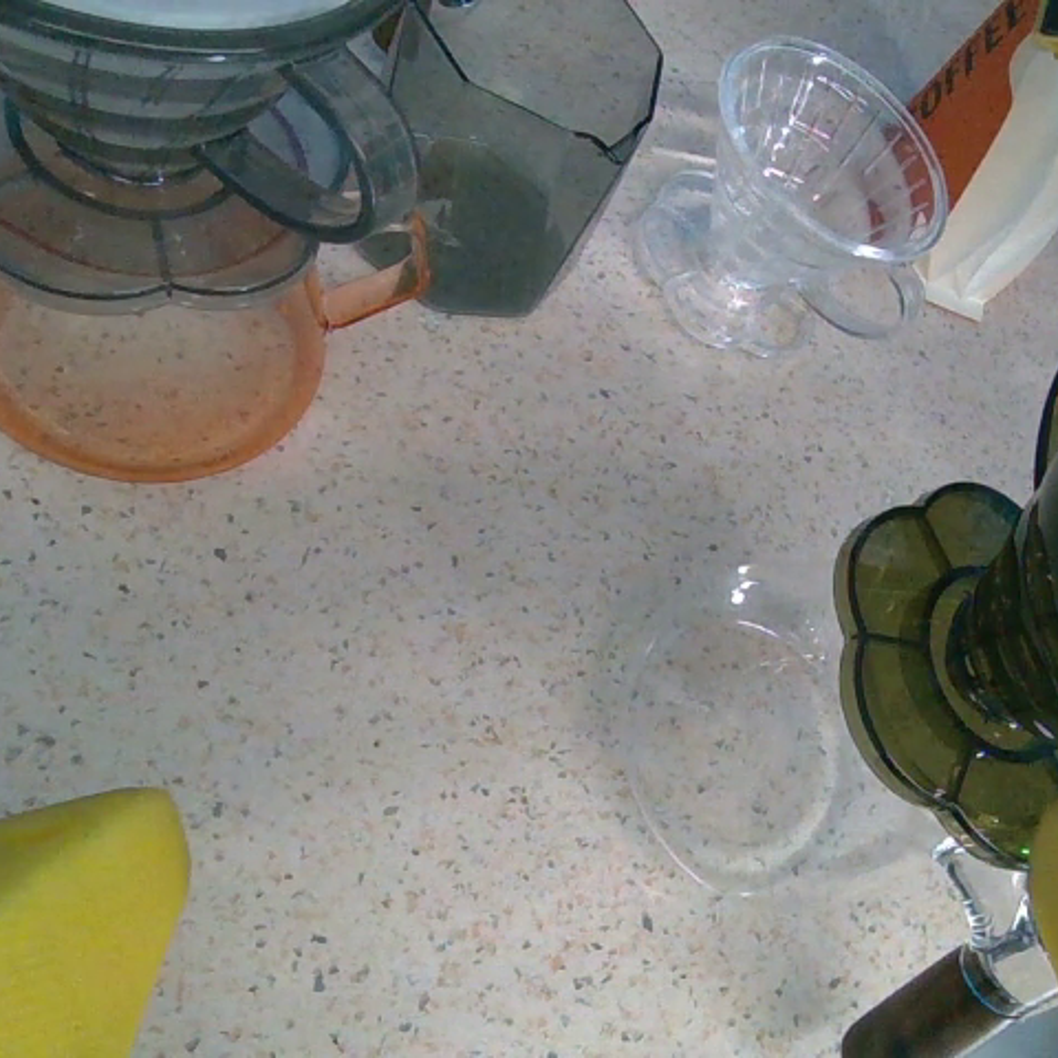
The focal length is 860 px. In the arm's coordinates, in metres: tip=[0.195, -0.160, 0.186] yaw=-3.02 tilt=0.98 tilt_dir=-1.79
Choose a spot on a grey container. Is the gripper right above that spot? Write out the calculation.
Grey container: at (516, 155)
Going straight down, the gripper lands at: (332, 885)
Offset right in the picture ≈ 0.014 m
Offset up in the picture ≈ 0.201 m
Picture right, in the arm's axes = (cos(yaw), sin(yaw)) = (cos(-3.02), sin(-3.02)) = (-0.993, -0.121)
Picture up, in the arm's axes = (-sin(yaw), cos(yaw)) = (0.121, -0.993)
Move = offset right × picture right + offset up × picture up = 0.014 × (-0.993, -0.121) + 0.201 × (0.121, -0.993) = (0.010, -0.201) m
New position = tip + move = (0.195, -0.160) + (0.010, -0.201) = (0.205, -0.361) m
Distance to move = √(0.010² + (-0.201)²) = 0.201 m
Lined up (within 0.02 m)? 0.201 ≥ 0.02, so no
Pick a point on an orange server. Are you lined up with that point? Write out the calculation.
Orange server: at (131, 375)
Going straight down, the gripper lands at: (332, 885)
Offset right in the picture ≈ -0.081 m
Offset up in the picture ≈ 0.146 m
Picture right, in the arm's axes = (cos(yaw), sin(yaw)) = (cos(-3.02), sin(-3.02)) = (-0.993, -0.121)
Picture up, in the arm's axes = (-sin(yaw), cos(yaw)) = (0.121, -0.993)
Move = offset right × picture right + offset up × picture up = -0.081 × (-0.993, -0.121) + 0.146 × (0.121, -0.993) = (0.098, -0.135) m
New position = tip + move = (0.195, -0.160) + (0.098, -0.135) = (0.293, -0.295) m
Distance to move = √(0.098² + (-0.135)²) = 0.167 m
Lined up (within 0.02 m)? 0.167 ≥ 0.02, so no
